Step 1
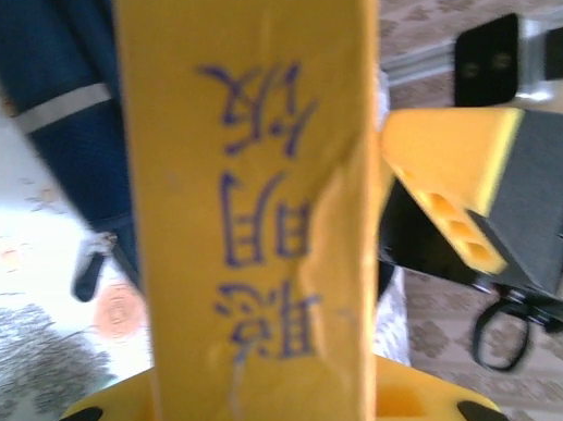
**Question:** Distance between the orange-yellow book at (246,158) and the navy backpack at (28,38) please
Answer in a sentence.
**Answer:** The real-world distance between the orange-yellow book at (246,158) and the navy backpack at (28,38) is approximately 21.7 centimeters.

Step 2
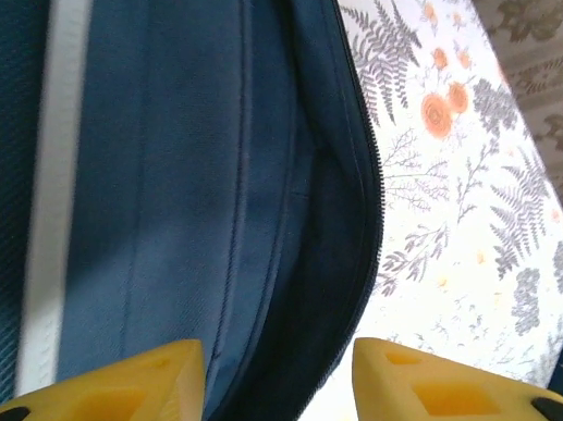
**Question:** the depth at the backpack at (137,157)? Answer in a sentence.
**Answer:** In camera coordinates, the backpack at (137,157) has a depth of 13.6 centimeters.

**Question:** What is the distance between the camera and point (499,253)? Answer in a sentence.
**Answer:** Point (499,253) is at a depth of 39.7 centimeters.

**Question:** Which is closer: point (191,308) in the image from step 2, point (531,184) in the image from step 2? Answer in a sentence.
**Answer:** Between point (191,308) in the image from step 2 and point (531,184) in the image from step 2, the one more in the foreground is point (191,308) in the image from step 2.

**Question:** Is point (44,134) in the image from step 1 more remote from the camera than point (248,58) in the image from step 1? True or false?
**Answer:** true

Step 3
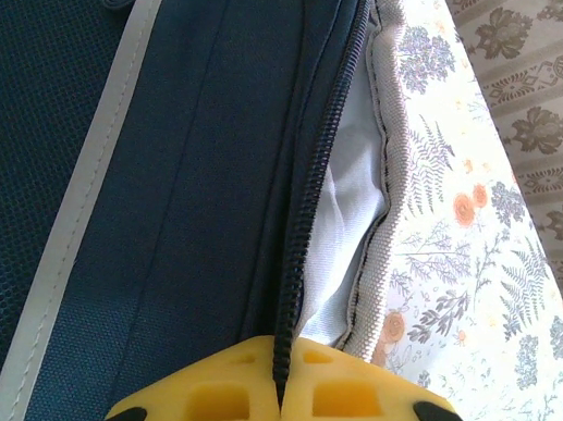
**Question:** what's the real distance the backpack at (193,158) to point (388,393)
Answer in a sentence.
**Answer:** Going straight from the backpack at (193,158) to point (388,393) covers 8.2 centimeters.

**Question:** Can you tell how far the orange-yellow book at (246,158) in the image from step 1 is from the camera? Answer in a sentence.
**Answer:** The z-distance from the camera to the orange-yellow book at (246,158) in the image from step 1 is 4.7 centimeters.

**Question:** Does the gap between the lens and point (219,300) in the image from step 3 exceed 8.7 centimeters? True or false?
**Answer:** true

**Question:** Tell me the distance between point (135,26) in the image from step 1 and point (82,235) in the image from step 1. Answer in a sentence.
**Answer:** The vector from point (135,26) in the image from step 1 to point (82,235) in the image from step 1 has a length of 24.5 centimeters.

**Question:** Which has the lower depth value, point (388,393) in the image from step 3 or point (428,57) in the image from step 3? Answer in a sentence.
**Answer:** Between point (388,393) in the image from step 3 and point (428,57) in the image from step 3, the one that comes first in depth is point (388,393) in the image from step 3.

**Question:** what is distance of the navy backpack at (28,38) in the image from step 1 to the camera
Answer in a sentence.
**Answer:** The navy backpack at (28,38) in the image from step 1 appears at a camera distance of 20.7 centimeters.

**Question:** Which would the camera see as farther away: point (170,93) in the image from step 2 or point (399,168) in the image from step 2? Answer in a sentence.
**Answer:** Of point (170,93) in the image from step 2 and point (399,168) in the image from step 2, the one farther from the camera is point (399,168) in the image from step 2.

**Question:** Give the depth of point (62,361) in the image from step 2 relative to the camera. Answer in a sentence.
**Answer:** The camera is separated from point (62,361) in the image from step 2 by 12.3 centimeters.

